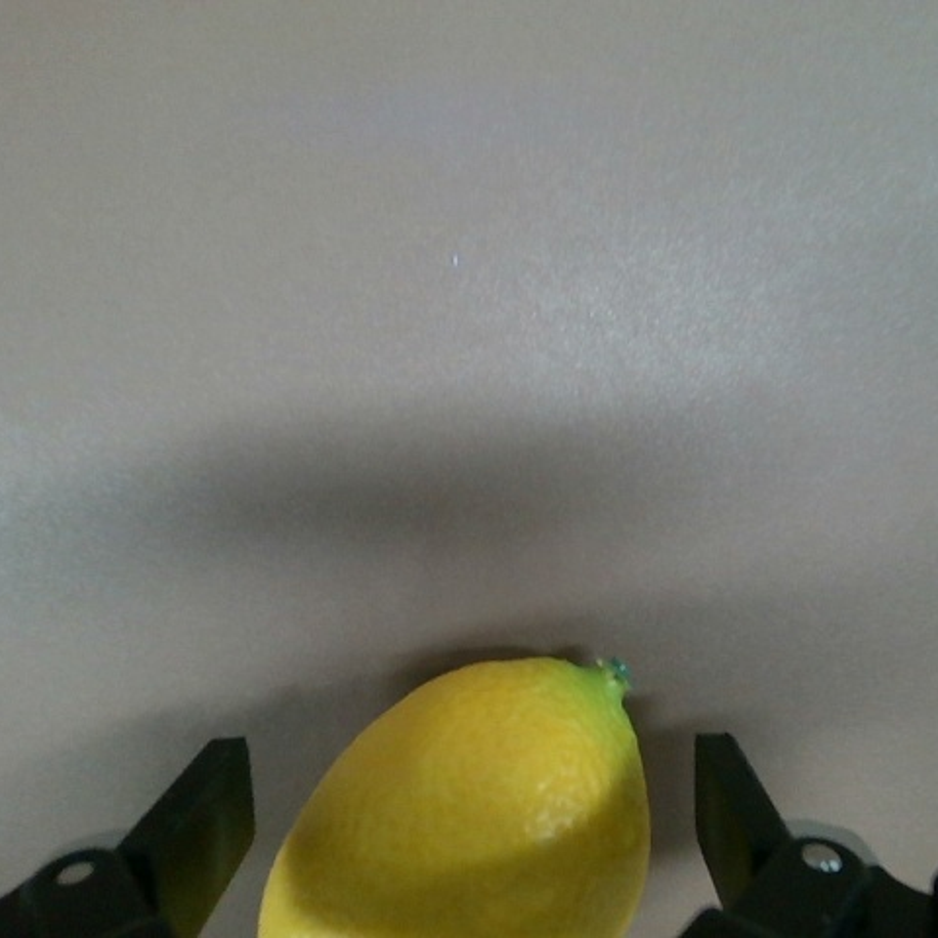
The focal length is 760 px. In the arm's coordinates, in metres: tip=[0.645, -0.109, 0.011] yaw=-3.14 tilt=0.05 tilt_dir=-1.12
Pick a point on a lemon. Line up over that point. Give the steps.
Lemon: at (483, 811)
Spot straight below the gripper: (474, 747)
Error right in the picture: about 0.004 m
Error up in the picture: about 0.004 m
Picture right, in the arm's axes = (cos(yaw), sin(yaw)) = (cos(-3.14), sin(-3.14)) = (-1.000, -0.002)
Picture up, in the arm's axes = (-sin(yaw), cos(yaw)) = (0.002, -1.000)
Move = error right * picture right + error up * picture up = 0.004 * (-1.000, -0.002) + 0.004 * (0.002, -1.000) = (-0.004, -0.004) m
New position = tip + move = (0.645, -0.109) + (-0.004, -0.004) = (0.641, -0.113) m
Distance to move = sqrt((-0.004)^2 + (-0.004)^2) = 0.006 m
Lined up already (within 0.02 m)? 0.006 < 0.02, so yes
